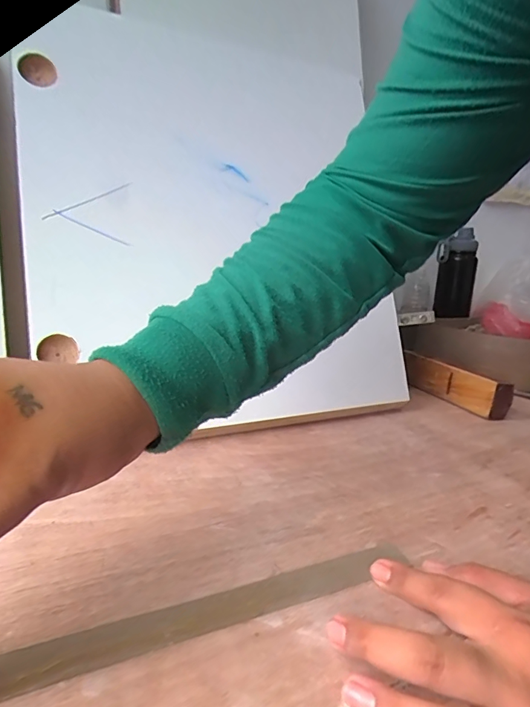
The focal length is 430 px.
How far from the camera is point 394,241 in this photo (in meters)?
0.305

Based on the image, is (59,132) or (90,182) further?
(90,182)

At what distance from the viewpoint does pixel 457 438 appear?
1.604ft

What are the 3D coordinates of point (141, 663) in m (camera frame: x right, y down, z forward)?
(-0.061, 0.153, 0.207)

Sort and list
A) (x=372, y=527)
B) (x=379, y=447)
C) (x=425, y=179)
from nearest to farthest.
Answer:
(x=425, y=179)
(x=372, y=527)
(x=379, y=447)

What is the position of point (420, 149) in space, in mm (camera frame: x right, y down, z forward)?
(96, -126, 267)

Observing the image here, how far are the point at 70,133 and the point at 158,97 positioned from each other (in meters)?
0.138

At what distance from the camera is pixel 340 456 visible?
0.433m

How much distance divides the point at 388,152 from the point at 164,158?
28.9cm

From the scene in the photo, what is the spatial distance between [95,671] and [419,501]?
0.265 metres

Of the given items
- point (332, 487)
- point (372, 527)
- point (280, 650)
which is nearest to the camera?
point (280, 650)

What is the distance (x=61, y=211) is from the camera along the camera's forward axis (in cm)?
41.6

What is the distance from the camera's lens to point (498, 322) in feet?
3.222

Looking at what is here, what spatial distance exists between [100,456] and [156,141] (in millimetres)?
370

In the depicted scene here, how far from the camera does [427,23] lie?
0.795 ft

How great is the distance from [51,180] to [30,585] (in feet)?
1.009

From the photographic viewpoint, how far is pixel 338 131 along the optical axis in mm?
755

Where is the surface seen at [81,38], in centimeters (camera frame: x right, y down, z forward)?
(-10.2, -17.6, 24.3)

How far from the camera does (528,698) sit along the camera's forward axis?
0.181 m

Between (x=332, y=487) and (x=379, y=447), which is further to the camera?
(x=379, y=447)

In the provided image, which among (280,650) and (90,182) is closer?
(280,650)

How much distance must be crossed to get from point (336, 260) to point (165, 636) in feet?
0.797

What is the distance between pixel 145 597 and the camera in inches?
9.74
